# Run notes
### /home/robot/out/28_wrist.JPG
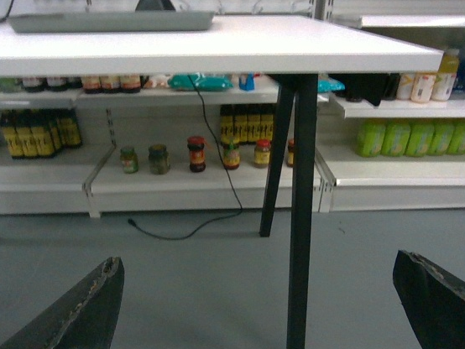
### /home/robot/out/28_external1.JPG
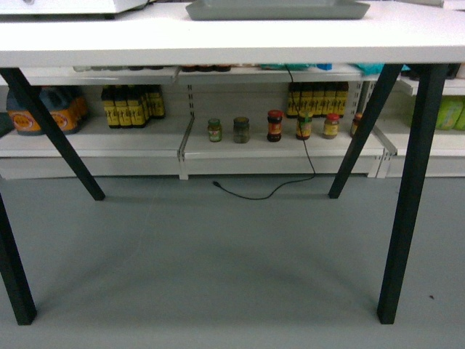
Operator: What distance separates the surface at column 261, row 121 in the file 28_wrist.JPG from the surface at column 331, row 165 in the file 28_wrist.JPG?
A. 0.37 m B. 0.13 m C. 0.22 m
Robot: A
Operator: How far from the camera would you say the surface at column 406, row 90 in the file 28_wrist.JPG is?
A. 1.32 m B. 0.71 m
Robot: A
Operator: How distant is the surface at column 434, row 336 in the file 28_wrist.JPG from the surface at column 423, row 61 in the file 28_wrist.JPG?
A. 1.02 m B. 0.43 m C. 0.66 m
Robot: B
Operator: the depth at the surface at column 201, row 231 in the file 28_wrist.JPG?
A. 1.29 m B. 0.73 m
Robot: A
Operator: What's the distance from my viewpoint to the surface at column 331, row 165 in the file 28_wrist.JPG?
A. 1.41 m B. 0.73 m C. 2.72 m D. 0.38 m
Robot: A
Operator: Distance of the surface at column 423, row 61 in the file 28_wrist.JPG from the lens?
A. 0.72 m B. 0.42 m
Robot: B
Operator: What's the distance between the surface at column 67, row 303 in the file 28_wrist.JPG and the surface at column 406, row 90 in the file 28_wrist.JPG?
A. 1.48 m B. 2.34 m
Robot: A
